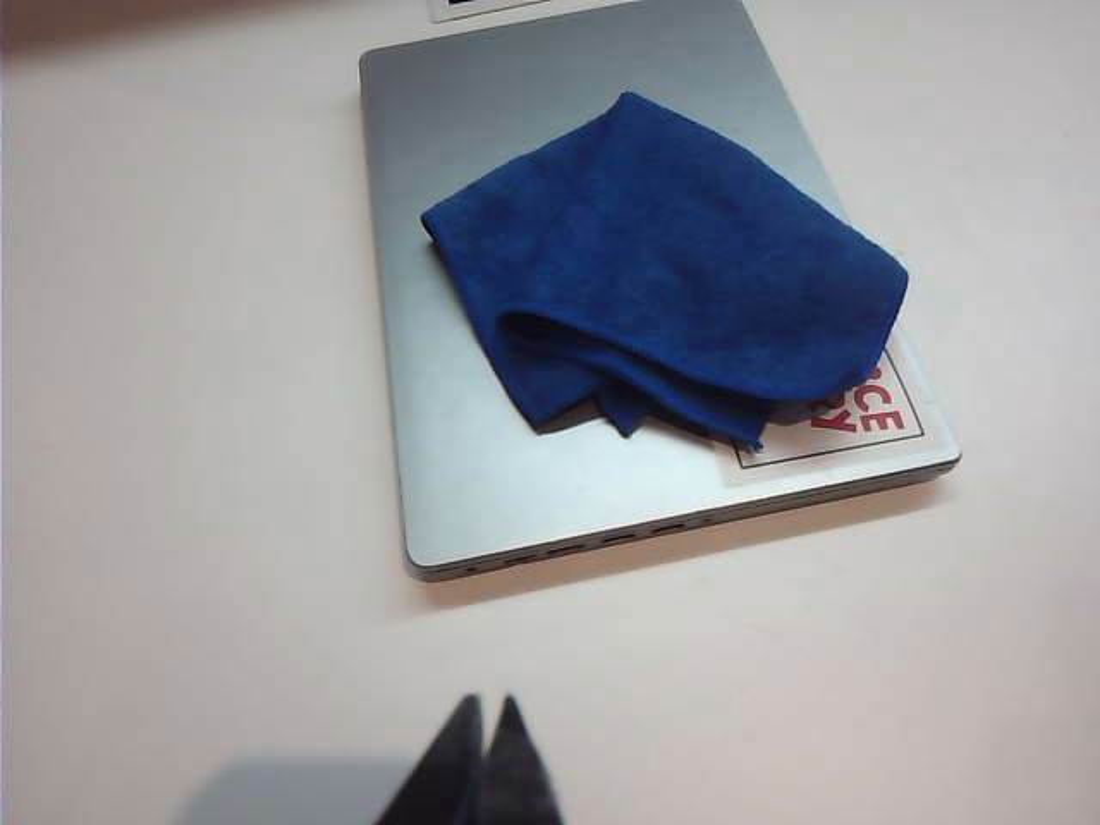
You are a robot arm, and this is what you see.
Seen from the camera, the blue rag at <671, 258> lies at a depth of 33.4 cm.
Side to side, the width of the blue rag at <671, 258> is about 16.2 cm.
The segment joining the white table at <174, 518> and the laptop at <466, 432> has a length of 13.8 cm.
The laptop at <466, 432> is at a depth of 33.5 cm.
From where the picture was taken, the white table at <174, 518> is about 34.9 cm away.
